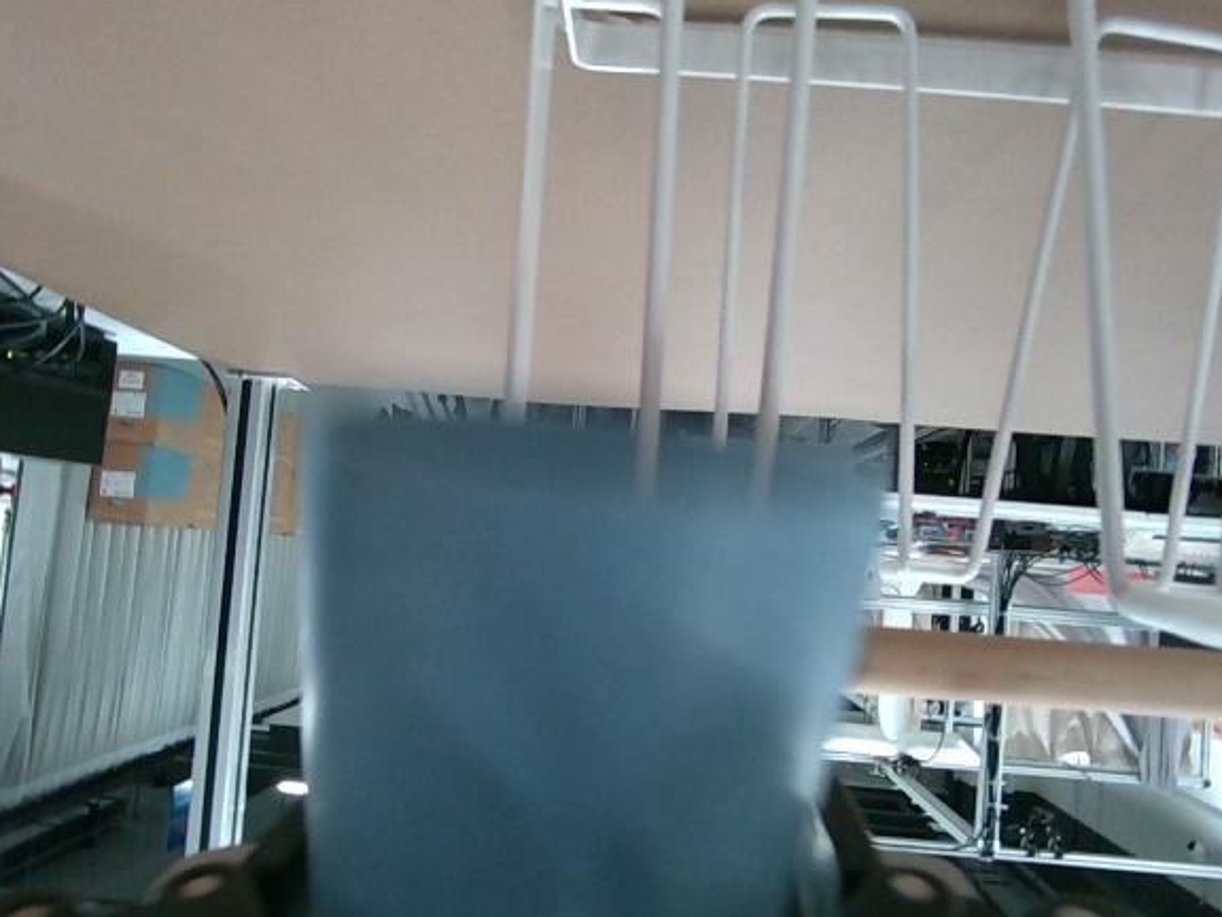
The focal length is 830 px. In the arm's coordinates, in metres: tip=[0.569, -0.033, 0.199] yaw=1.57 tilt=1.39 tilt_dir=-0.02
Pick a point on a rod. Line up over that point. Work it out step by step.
Rod: at (1070, 678)
Going straight down, the gripper lands: above the picture
Gap right in the picture: about 0.092 m
Gap up in the picture: about 0.009 m (measured in the arm's xy plane; from this camera angle, the point appears below the landing spot)
Picture right, in the arm's axes = (cos(yaw), sin(yaw)) = (cos(1.57), sin(1.57)) = (0.001, 1.000)
Picture up, in the arm's axes = (-sin(yaw), cos(yaw)) = (-1.000, 0.001)
Move = gap right * picture right + gap up * picture up = 0.092 * (0.001, 1.000) + 0.009 * (-1.000, 0.001) = (-0.009, 0.092) m
Goal = tip + move = (0.569, -0.033) + (-0.009, 0.092) = (0.560, 0.059) m
Distance to move = sqrt((-0.009)^2 + 0.092^2) = 0.092 m
Lined up already (within 0.02 m)? 0.092 >= 0.02, so no
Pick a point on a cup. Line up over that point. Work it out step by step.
Cup: at (573, 707)
Going straight down, the gripper lands: above the picture
Gap right in the picture: about 0.001 m
Gap up in the picture: about 0.078 m (measured in the arm's xy plane; from this camera angle, the point appears below the landing spot)
Picture right, in the arm's axes = (cos(yaw), sin(yaw)) = (cos(1.57), sin(1.57)) = (0.001, 1.000)
Picture up, in the arm's axes = (-sin(yaw), cos(yaw)) = (-1.000, 0.001)
Move = gap right * picture right + gap up * picture up = 0.001 * (0.001, 1.000) + 0.078 * (-1.000, 0.001) = (-0.078, 0.001) m
Goal = tip + move = (0.569, -0.033) + (-0.078, 0.001) = (0.491, -0.032) m
Distance to move = sqrt((-0.078)^2 + 0.001^2) = 0.078 m
Lined up already (within 0.02 m)? 0.078 >= 0.02, so no
